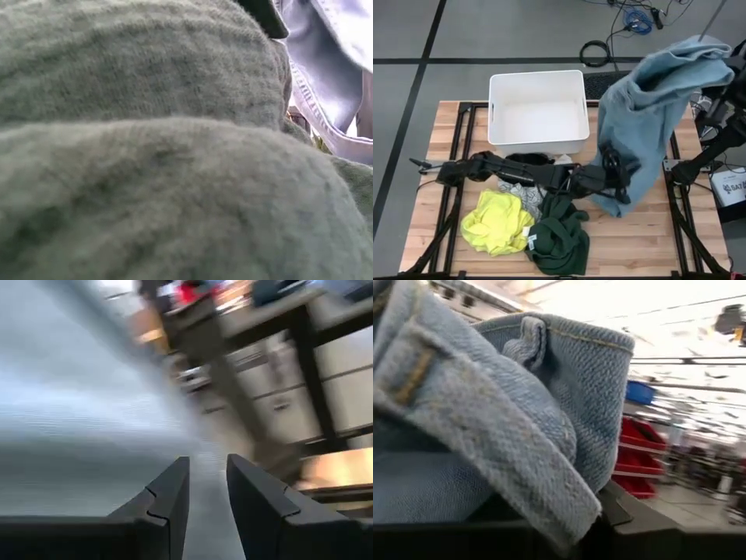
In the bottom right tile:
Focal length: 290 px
What's nearer the camera in this picture, the spot at x=729, y=283 or the spot at x=621, y=289? -> spot at x=729, y=283
Is the separation between the spot at x=565, y=287 and the camera under 27 ft? -> yep
How far does the camera sit from the spot at x=602, y=281, in feet? Roughly is fine. Number only. -> 10
Could you check if the spot at x=469, y=281 is closer to the camera than 8 ft? -> nope
How far from the camera would you say the spot at x=486, y=288 is, in feet? Roughly is fine. Number only. -> 11
